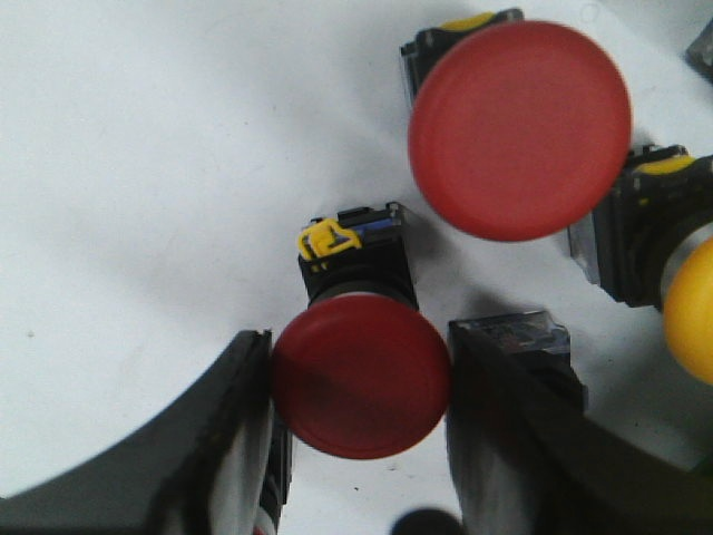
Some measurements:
Between the surface at (244, 279) and the surface at (25, 482), what's closest to the camera?
Answer:
the surface at (244, 279)
Of the surface at (580, 370) and the surface at (353, 439), which is a longer way from the camera?
Answer:
the surface at (580, 370)
What's the z-distance of the surface at (18, 42) from the camera? (Unit: millimetres)
Answer:
162 millimetres
Checking: how far is the surface at (260, 320) from my camera right now? (Unit: millimetres)
Answer:
194 millimetres
Where along the depth axis is the surface at (248, 246), counting from the camera? (Unit: millimetres)
Answer:
184 millimetres
Quick check: how far is the surface at (244, 279) from the surface at (353, 439)? (Unit: millimetres)
Answer:
93 millimetres
